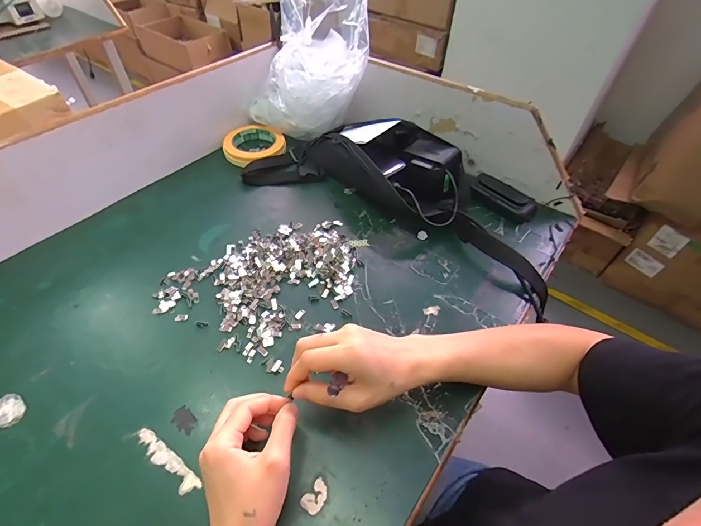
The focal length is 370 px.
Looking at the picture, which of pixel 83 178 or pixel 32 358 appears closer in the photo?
pixel 32 358

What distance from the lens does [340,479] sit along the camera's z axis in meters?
0.336

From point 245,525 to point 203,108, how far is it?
58.7 cm

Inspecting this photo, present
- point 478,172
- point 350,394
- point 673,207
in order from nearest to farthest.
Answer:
point 350,394 → point 478,172 → point 673,207

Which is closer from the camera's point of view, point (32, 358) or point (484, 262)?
point (32, 358)

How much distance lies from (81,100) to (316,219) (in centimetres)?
144.9

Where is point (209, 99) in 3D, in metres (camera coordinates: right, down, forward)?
(-0.232, -0.269, 0.616)

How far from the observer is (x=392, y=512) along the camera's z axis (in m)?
0.322

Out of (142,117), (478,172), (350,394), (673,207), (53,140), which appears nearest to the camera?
(350,394)

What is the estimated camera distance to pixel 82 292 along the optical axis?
0.458 metres

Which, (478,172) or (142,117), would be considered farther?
(478,172)

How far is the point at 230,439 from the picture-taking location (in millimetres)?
292

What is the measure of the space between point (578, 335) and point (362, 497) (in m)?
0.275

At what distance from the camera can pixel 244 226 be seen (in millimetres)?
551

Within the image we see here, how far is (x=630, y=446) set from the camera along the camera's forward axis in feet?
1.039

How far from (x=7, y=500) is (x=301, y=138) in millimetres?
605

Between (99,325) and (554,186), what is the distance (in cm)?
64.7

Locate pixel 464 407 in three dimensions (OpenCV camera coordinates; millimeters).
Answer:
(116, 147, 381)

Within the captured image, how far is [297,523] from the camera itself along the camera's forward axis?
0.312 metres

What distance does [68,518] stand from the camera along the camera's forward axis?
0.310 metres

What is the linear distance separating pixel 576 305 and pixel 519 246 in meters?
1.097

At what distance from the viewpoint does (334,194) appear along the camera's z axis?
0.607 meters

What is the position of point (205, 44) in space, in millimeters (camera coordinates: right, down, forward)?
(-749, -1125, 1923)
